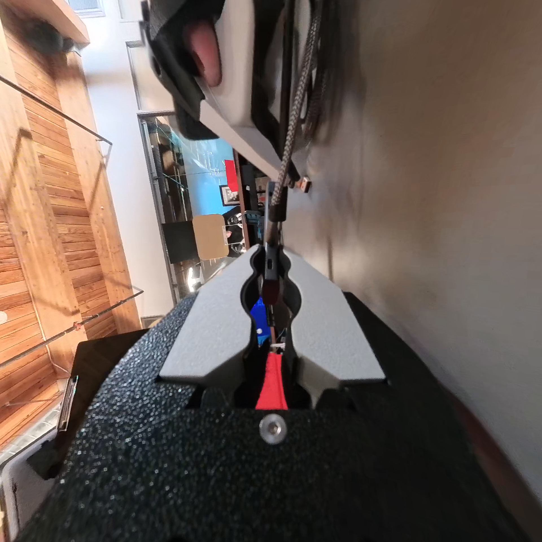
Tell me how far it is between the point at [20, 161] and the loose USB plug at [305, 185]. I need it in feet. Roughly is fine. Around 12 ft.
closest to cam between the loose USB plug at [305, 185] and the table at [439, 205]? The table sits closer.
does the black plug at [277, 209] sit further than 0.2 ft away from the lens yes
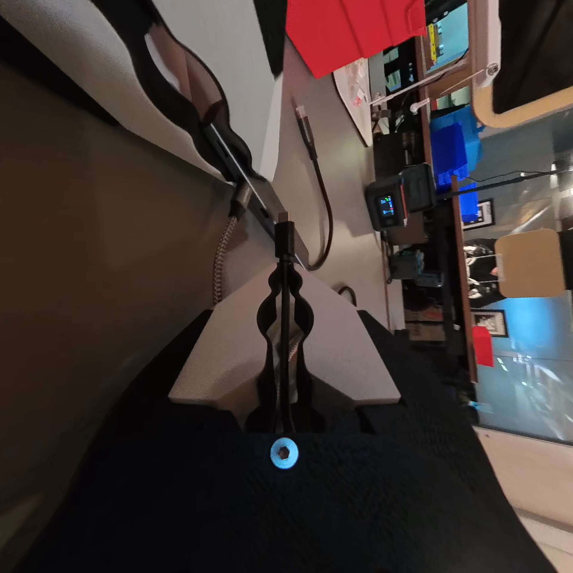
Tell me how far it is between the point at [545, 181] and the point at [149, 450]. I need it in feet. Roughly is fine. Around 14 ft.
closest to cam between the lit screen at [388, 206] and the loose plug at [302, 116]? The loose plug sits closer.
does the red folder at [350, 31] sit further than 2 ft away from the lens no
